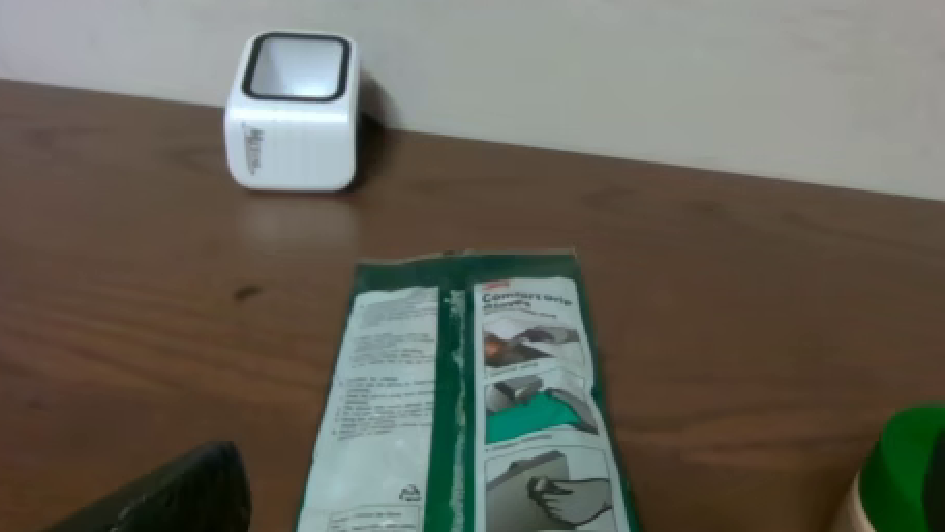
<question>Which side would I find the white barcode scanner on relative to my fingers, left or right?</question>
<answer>Left</answer>
